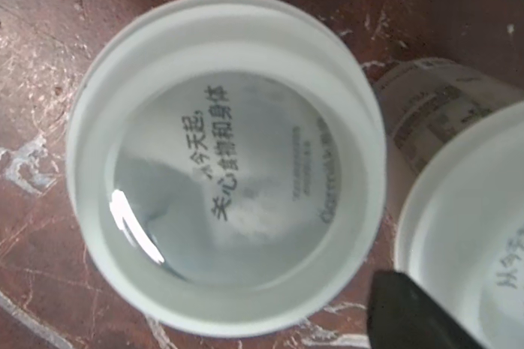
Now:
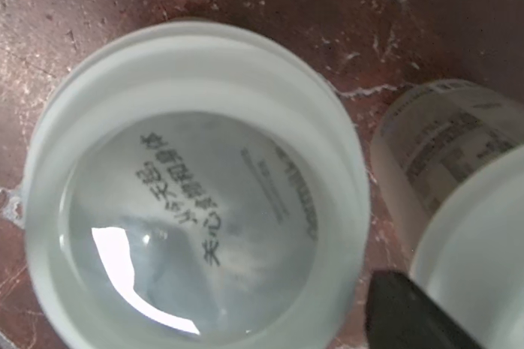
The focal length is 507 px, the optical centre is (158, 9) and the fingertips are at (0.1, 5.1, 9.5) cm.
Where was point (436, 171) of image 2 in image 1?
[422, 135]
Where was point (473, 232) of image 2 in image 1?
[455, 187]
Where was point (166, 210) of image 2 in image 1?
[187, 155]
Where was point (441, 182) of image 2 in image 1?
[427, 144]
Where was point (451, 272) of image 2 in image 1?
[434, 224]
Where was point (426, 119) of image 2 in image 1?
[413, 91]
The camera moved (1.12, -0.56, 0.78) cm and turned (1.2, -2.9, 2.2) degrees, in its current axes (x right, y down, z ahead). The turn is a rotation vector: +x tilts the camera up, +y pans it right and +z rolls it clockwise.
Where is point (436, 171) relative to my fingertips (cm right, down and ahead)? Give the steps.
Match in image 1: (422, 135)
Lens distortion: small
Corrected for the turn = (422, 135) rotated by (-1.2, 2.9, -2.2) degrees = (462, 139)
Parallax in y = 139 − 171 = -32 px
Pixels from centre = 139 − 9 = 130 px
Depth = (focal length × move down − pixels from centre × move ahead) / parallax = (507 × (-0.56) − 130 × 0.78) / (-32) = (-283.92 − 101.4) / (-32) = -385.32 / (-32) = 12.0 cm
Right of the camera ≈ 6.6 cm
Down from the camera ≈ 3.6 cm
From the fingertips = (right, down, depth) − fingertips = (6.6, 3.6, 12.0) − (0.1, 5.1, 9.5) = (6.5, -1.5, 2.5) cm
If I closed now, would that point be between the fingertips? no
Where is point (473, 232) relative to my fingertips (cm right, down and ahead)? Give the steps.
Match in image 1: (455, 187)
Lens distortion: small
Corrected for the turn = (455, 187) rotated by (-1.2, 2.9, -2.2) degrees = (500, 192)
Parallax in y = 192 − 232 = -40 px
Pixels from centre = 192 − 9 = 183 px
Depth = (focal length × move down − pixels from centre × move ahead) / parallax = (507 × (-0.56) − 183 × 0.78) / (-40) = (-283.92 − 142.74) / (-40) = -426.66 / (-40) = 10.7 cm
Right of the camera ≈ 6.7 cm
Down from the camera ≈ 4.4 cm
From the fingertips = (right, down, depth) − fingertips = (6.7, 4.4, 10.7) − (0.1, 5.1, 9.5) = (6.6, -0.7, 1.2) cm
If I closed now, would that point be between the fingertips? no
